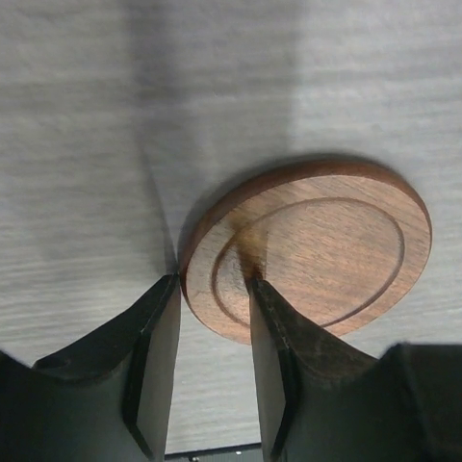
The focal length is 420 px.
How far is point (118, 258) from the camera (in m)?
0.142
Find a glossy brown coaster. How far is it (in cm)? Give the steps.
Location: (323, 221)
Edge pixels: (181, 261), (430, 238)
Apparent size = sqrt((430 - 181)^2 + (261 - 238)^2) = 250 px
Physical size ≈ 8.7 cm
Distance = focal length * physical size / apparent size = 420 * 8.7 / 250 = 14.6 cm
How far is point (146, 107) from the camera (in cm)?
10.8
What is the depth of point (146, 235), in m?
0.137
